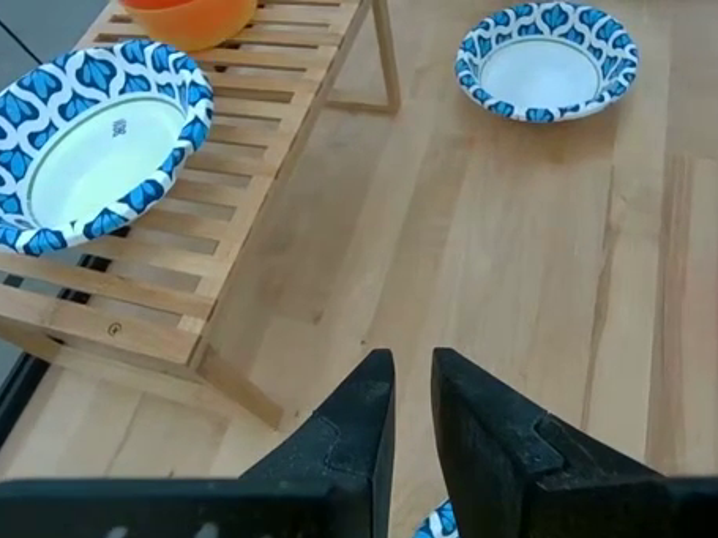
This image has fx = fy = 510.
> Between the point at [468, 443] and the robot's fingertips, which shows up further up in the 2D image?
The robot's fingertips
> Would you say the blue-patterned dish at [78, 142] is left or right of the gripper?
Left
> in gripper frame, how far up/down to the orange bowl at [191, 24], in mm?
Up by 114 mm
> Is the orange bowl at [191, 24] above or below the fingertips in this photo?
Above
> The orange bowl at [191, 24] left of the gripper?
Yes
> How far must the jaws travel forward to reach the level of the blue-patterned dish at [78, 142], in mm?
312 mm
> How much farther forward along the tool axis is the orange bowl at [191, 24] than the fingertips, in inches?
13.6 in
